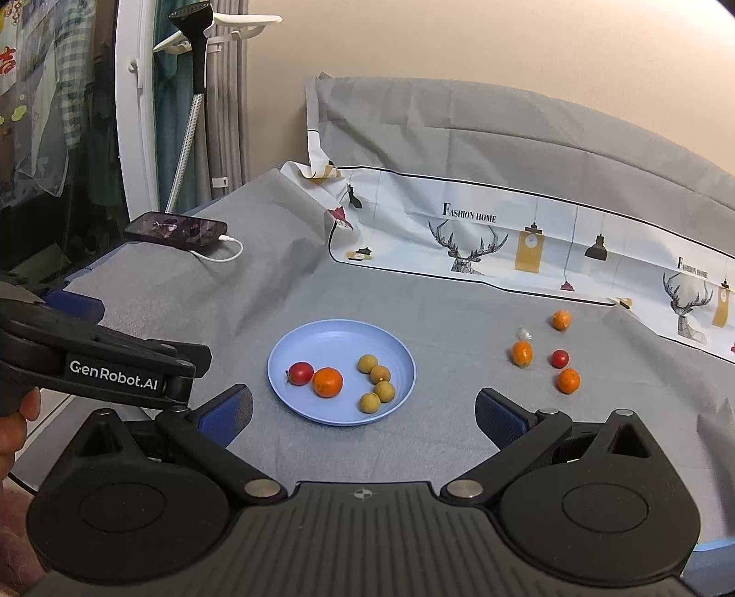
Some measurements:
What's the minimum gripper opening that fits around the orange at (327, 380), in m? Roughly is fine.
0.04 meters.
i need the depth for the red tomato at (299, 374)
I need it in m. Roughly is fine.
0.45 meters.
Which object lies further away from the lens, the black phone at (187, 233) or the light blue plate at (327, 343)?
The light blue plate.
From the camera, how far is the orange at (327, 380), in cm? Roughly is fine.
43 centimeters.
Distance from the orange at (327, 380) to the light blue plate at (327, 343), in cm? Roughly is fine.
10 centimeters.
